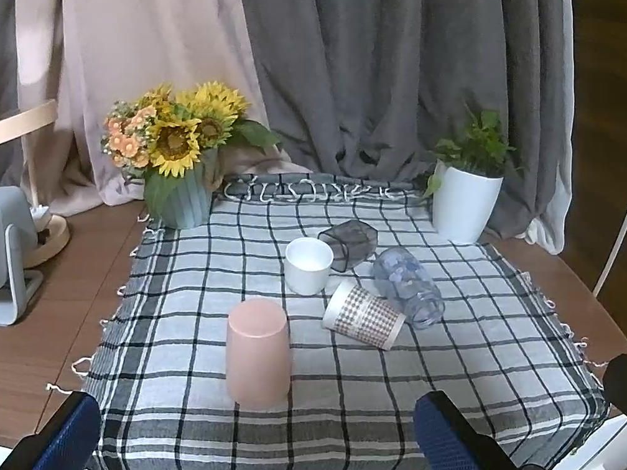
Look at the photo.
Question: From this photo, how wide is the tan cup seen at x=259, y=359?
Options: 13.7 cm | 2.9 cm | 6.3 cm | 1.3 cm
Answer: 6.3 cm

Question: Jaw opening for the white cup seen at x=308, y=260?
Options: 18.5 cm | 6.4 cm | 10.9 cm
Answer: 6.4 cm

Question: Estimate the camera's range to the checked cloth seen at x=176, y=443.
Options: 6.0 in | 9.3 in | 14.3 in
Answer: 14.3 in

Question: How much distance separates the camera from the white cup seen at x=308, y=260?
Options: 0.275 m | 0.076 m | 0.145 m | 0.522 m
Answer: 0.522 m

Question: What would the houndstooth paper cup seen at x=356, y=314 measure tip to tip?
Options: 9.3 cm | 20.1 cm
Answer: 9.3 cm

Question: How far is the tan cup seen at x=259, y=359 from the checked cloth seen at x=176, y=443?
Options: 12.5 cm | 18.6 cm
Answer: 12.5 cm

